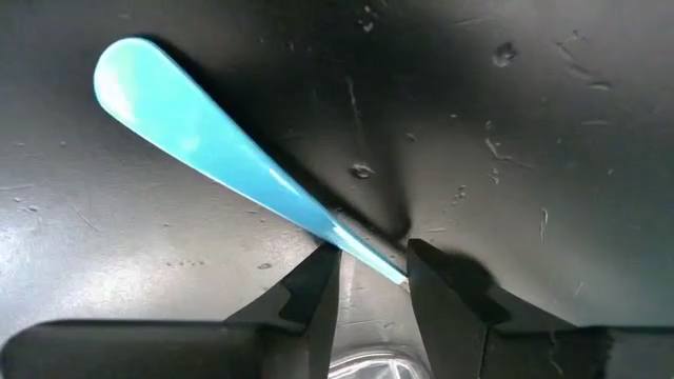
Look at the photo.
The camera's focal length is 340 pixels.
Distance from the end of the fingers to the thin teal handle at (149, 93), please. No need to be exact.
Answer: 8 cm
